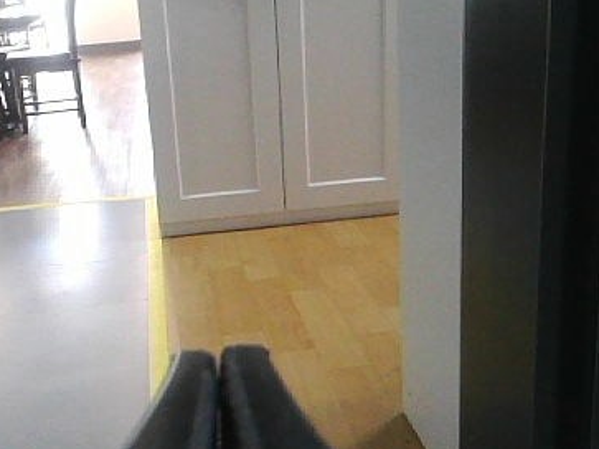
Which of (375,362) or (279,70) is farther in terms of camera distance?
(279,70)

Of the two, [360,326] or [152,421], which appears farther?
[360,326]

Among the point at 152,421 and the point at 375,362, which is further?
the point at 375,362

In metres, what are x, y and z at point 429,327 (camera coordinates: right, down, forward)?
(0.237, 0.190, 1.526)

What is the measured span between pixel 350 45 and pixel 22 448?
1.653 meters

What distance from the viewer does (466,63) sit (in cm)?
109.0

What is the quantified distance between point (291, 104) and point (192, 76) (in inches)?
13.70

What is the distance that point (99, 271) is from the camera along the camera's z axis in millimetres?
2585

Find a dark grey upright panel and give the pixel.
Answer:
(581, 218)

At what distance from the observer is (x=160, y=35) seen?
259.4 centimetres

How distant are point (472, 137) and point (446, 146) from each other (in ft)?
0.780

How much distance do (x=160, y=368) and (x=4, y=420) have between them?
0.385 m

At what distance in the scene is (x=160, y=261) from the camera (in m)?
2.614

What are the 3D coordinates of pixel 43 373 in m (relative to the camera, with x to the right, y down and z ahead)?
(-0.648, 0.382, 2.018)

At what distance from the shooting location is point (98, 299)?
7.867 ft

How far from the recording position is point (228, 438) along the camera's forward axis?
0.094 meters

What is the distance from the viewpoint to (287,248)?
2.635 m

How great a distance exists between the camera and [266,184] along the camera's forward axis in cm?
280.3
